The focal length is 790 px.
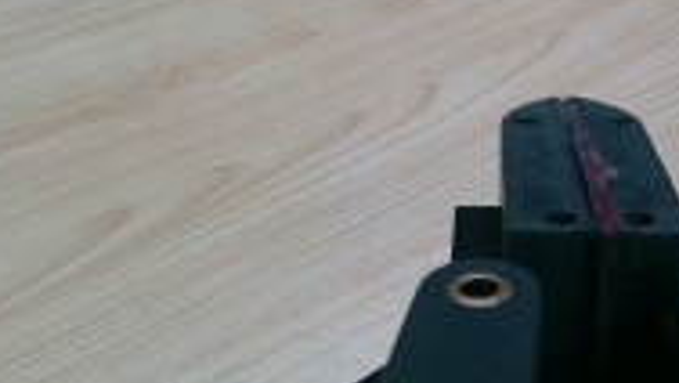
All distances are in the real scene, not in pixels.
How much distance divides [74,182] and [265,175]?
62 mm

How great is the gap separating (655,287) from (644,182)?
1.4 cm

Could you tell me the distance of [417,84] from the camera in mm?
304

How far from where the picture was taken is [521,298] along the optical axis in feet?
0.231

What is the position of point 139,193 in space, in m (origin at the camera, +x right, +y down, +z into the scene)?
(-0.064, 0.000, 0.274)

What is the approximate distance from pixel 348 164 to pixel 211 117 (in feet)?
0.188

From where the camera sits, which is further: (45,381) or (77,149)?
(77,149)

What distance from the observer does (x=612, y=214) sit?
0.258 feet

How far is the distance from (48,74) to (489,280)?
0.933ft

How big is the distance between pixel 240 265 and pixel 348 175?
0.159ft

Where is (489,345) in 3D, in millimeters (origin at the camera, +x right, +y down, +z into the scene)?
(13, 13, 65)

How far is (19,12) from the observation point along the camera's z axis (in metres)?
0.356

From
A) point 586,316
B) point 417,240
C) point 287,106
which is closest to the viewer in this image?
point 586,316

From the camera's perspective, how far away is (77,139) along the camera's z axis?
0.970 ft

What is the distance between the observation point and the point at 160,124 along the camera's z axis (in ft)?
0.976

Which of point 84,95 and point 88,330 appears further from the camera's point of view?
point 84,95

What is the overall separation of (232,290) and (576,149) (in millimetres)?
163

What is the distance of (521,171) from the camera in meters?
0.090

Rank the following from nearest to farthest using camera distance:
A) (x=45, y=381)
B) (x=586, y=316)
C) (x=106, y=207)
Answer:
(x=586, y=316), (x=45, y=381), (x=106, y=207)

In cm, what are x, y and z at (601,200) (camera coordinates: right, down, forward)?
(2.9, 0.1, 8.3)

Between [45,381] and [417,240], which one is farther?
[417,240]

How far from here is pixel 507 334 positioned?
6.6 cm

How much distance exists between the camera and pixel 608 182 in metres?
0.085
